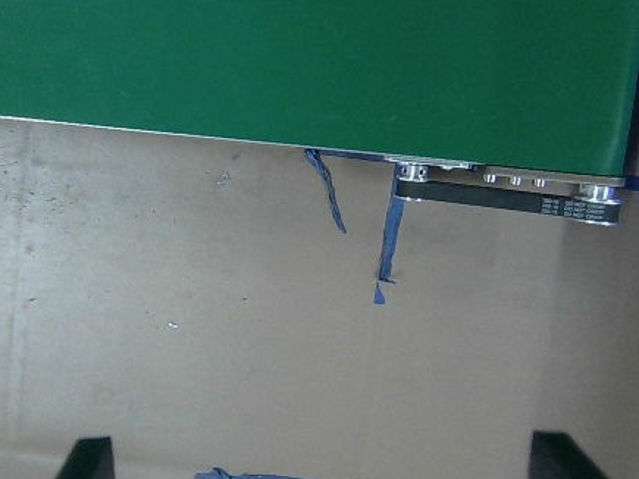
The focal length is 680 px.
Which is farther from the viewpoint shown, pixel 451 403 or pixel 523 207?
pixel 451 403

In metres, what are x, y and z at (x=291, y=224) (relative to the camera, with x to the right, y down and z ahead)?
(-0.019, -0.010, 0.462)

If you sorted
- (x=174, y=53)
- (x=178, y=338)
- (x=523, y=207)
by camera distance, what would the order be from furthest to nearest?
1. (x=178, y=338)
2. (x=523, y=207)
3. (x=174, y=53)

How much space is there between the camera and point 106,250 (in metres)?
0.46

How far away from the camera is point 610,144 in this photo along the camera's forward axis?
0.39 meters

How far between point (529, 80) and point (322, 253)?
0.564ft

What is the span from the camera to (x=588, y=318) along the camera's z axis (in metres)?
0.48

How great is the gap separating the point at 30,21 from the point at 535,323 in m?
0.37

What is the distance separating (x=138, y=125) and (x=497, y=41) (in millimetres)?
203

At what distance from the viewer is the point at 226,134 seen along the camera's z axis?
378 millimetres

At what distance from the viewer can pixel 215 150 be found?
0.45 metres

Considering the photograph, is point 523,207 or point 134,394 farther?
point 134,394

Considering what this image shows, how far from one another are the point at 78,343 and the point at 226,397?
0.11 meters

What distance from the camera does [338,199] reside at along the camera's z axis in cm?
46.0

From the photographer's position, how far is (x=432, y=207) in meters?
0.46

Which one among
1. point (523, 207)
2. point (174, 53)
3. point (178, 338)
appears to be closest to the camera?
point (174, 53)

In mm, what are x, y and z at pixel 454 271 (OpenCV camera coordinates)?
(91, 21, 473)

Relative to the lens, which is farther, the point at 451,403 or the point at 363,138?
the point at 451,403

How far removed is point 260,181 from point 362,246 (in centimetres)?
8.1

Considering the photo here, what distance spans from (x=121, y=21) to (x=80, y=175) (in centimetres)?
12.6

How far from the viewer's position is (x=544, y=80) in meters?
0.38

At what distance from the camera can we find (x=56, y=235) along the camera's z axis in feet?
1.50

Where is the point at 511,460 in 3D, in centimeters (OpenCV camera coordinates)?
(13.4, 15.5, 49.9)
